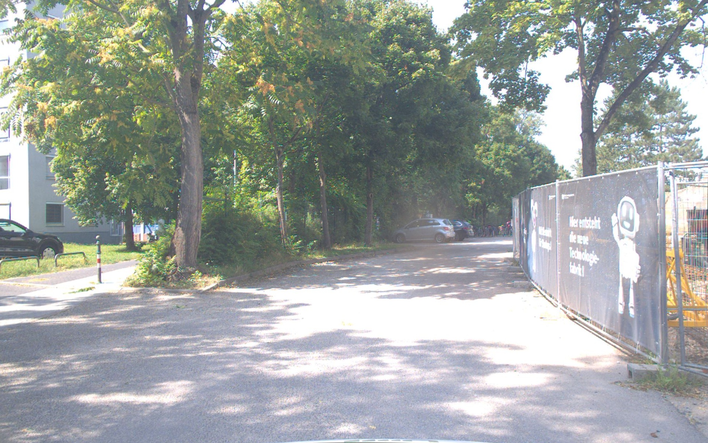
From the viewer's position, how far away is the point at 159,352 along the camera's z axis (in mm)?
6855

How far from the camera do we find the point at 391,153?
81.5ft

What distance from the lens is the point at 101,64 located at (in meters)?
11.8

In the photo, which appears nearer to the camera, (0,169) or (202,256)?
(202,256)

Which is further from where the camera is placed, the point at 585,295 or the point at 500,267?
the point at 500,267

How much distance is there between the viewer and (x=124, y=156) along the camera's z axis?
13.0m

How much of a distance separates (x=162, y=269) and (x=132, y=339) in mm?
4933

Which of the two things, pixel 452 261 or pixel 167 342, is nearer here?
pixel 167 342

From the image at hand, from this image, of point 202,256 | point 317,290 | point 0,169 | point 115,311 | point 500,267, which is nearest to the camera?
point 115,311

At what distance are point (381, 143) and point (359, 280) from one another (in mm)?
11509

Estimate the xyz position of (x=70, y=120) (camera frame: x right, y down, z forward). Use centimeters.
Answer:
(-595, -190, 1228)

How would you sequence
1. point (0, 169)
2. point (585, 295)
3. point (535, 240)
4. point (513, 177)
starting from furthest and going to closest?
point (513, 177) → point (0, 169) → point (535, 240) → point (585, 295)

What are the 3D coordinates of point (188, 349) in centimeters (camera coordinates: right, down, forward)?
(-206, 150, 716)

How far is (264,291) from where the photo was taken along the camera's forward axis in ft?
41.0

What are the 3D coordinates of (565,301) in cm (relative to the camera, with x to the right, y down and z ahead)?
(307, 118, 887)

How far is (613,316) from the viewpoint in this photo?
7.07 meters

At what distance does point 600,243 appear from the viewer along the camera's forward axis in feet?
24.5

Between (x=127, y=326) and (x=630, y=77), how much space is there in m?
13.4

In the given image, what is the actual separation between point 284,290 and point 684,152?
6383 centimetres

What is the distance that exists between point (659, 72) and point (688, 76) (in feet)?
2.20

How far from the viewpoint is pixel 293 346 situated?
7300 mm

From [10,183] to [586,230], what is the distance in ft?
136

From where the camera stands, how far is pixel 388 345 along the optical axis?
24.2 ft
